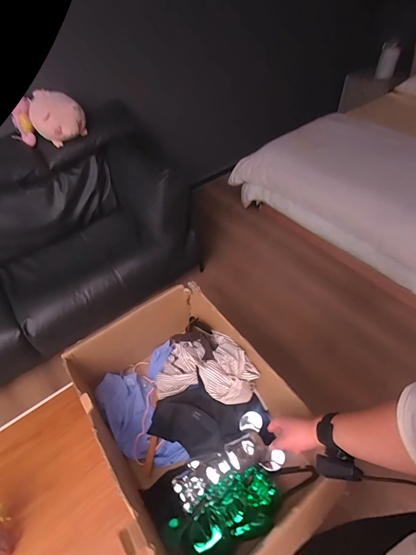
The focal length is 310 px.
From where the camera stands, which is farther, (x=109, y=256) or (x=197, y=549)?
(x=109, y=256)

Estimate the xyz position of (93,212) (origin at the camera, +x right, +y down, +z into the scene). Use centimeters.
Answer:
(-67.3, -38.2, 182.1)

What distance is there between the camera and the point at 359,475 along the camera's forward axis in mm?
498

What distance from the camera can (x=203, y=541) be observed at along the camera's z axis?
66.2 cm

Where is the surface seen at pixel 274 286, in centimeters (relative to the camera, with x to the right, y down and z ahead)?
(42.5, 5.7, 198.1)

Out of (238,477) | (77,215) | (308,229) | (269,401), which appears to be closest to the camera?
(238,477)

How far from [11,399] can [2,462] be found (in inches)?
27.64

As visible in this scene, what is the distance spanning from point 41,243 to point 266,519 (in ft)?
5.528

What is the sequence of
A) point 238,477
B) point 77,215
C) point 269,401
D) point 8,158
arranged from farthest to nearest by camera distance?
point 77,215
point 8,158
point 269,401
point 238,477

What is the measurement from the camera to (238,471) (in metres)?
0.755

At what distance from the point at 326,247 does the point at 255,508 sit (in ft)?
5.277

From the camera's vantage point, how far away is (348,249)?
5.616 ft

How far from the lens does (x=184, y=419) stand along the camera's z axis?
85.4 centimetres

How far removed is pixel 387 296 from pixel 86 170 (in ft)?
6.073

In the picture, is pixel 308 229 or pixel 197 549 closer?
pixel 197 549

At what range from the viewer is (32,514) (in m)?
0.814

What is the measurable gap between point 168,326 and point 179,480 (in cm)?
45.8

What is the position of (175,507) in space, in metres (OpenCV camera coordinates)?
(-0.081, 0.576, 0.778)

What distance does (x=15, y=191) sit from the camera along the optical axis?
1602 mm

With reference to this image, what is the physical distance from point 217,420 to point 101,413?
333mm

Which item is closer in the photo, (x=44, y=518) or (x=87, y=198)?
(x=44, y=518)

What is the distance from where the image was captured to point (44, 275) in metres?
1.808

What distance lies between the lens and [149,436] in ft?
2.882
